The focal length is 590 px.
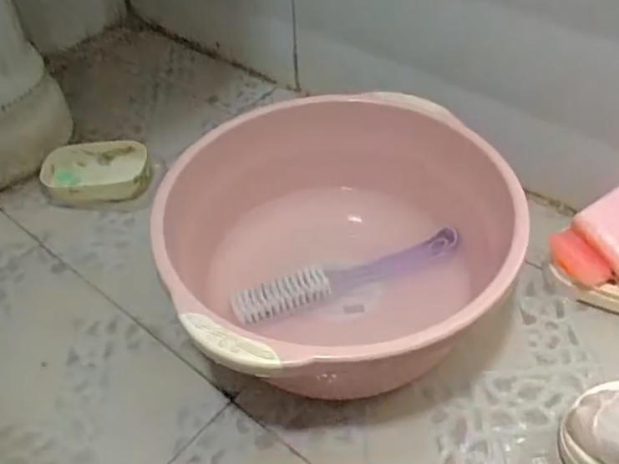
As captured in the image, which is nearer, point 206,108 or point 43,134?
point 43,134

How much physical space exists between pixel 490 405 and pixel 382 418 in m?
0.09

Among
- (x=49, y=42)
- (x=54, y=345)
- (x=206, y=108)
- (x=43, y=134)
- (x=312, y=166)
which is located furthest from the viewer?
(x=49, y=42)

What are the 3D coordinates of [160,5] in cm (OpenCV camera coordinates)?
(-23.4, -35.7, 92.4)

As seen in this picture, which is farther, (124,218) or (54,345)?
(124,218)

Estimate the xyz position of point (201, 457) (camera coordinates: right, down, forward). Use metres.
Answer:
(-0.088, 0.184, 0.479)

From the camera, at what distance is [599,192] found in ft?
2.21

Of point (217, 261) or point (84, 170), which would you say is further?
point (84, 170)

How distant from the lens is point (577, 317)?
56.5 centimetres

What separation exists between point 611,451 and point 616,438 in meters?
0.01

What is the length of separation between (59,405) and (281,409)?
0.20m

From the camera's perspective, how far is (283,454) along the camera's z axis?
1.564 feet

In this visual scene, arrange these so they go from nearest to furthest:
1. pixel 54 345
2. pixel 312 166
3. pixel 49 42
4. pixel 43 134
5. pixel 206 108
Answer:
pixel 54 345 → pixel 312 166 → pixel 43 134 → pixel 206 108 → pixel 49 42

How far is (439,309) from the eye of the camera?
0.57m

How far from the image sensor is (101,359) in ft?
1.80

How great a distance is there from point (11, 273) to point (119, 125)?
0.29 meters

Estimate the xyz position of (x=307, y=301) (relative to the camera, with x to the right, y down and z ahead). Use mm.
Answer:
(-2, 66, 557)

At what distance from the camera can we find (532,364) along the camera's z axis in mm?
531

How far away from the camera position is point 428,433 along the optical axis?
48.2cm

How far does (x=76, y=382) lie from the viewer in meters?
0.53

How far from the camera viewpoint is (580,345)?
0.55m

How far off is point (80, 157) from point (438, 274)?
0.47m

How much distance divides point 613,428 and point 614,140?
33.5cm
